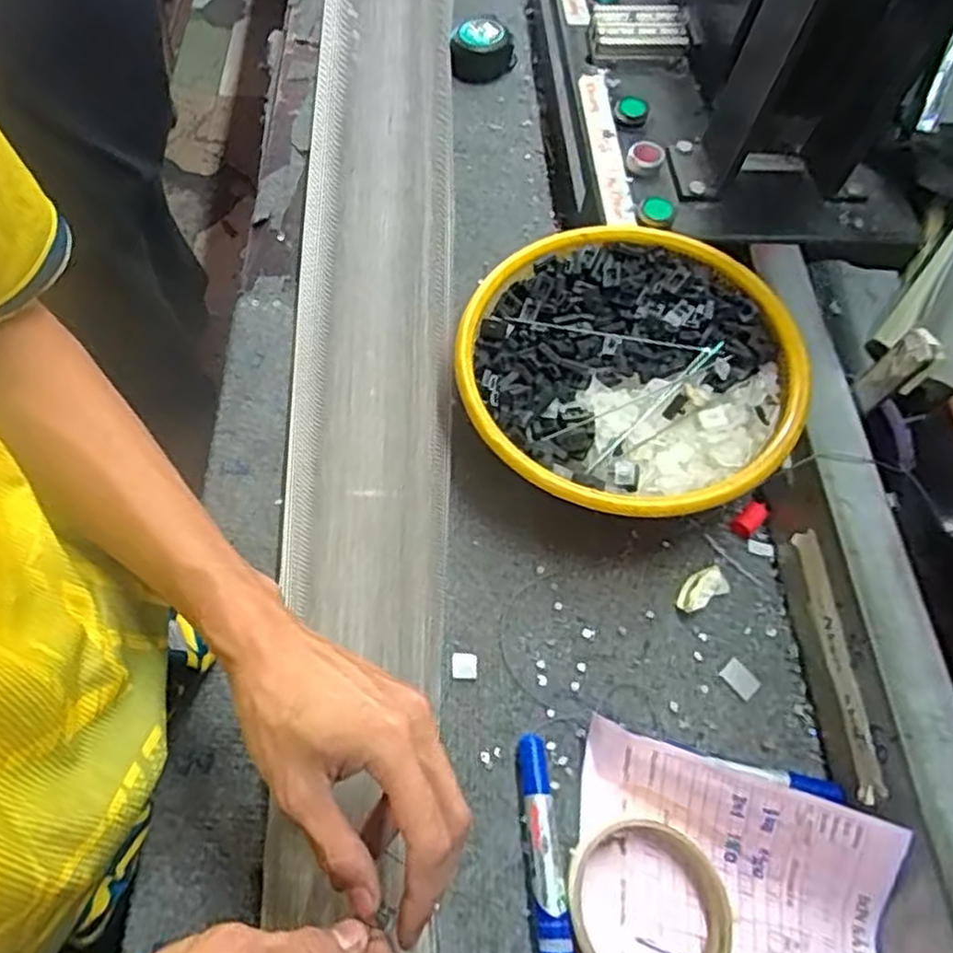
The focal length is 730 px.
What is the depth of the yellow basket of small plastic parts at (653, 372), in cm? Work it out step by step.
Edges: (454, 374), (811, 374)
Actual span: about 26.7 cm
Span in pixels = 811 - 454 = 357 px
Distance from the camera = focal length * actual span / span in pixels = 730 * 26.7 / 357 = 54.6 cm
